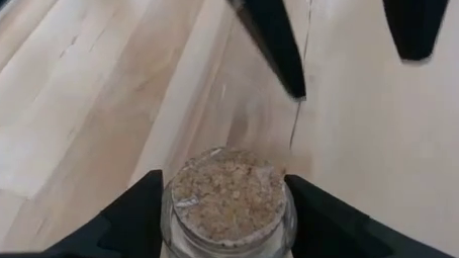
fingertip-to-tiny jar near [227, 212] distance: 1.1 in.
